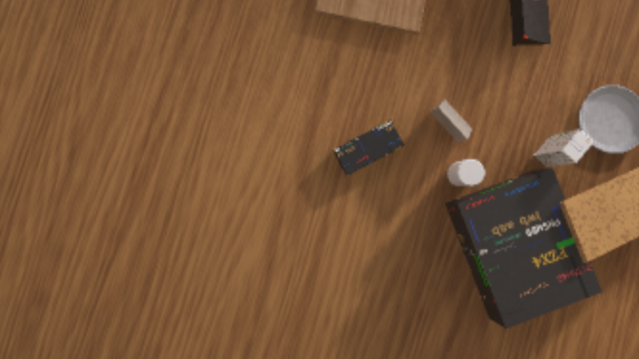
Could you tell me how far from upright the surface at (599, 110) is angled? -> 89°
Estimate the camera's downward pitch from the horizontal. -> 88°
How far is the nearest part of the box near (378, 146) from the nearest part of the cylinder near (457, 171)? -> 2 in
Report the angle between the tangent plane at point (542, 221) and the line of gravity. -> 90°
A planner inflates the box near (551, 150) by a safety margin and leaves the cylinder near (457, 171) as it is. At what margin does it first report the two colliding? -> 3 in
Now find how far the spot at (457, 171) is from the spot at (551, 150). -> 4 in
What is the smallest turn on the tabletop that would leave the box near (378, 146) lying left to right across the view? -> 28°
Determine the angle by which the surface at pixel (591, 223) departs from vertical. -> 66°
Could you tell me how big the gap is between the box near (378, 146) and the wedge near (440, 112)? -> 2 in
